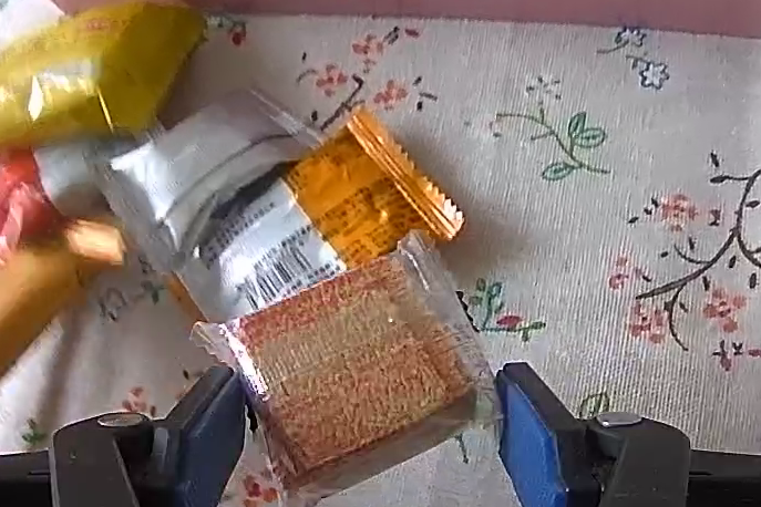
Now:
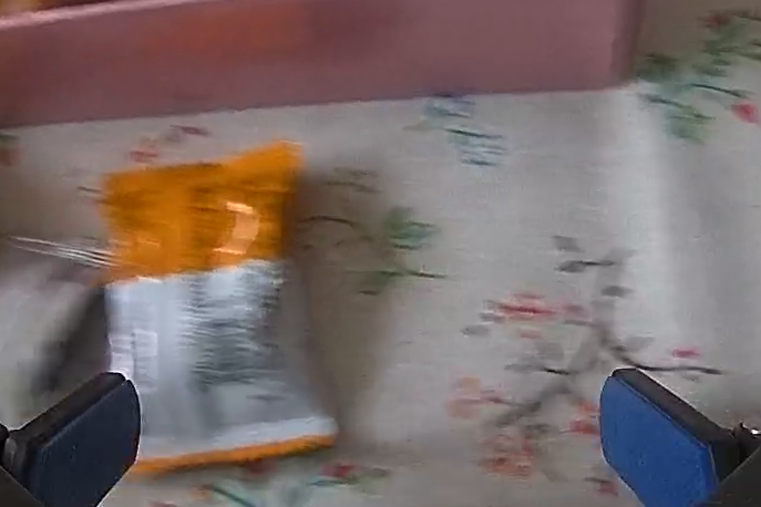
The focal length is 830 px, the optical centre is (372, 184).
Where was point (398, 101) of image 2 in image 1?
[586, 27]
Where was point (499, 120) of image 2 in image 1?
[669, 52]
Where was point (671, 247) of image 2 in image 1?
out of view
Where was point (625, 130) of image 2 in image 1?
out of view
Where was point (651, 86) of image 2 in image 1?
out of view
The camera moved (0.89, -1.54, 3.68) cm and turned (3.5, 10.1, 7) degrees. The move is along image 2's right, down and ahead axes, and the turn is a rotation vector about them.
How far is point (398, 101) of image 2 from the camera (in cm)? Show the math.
In image 1: (586, 27)
Lens distortion: too large to triangulate
Depth ~ 20.5 cm
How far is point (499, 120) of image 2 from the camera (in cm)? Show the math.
In image 1: (669, 52)
Lens distortion: too large to triangulate
Depth ~ 19.8 cm
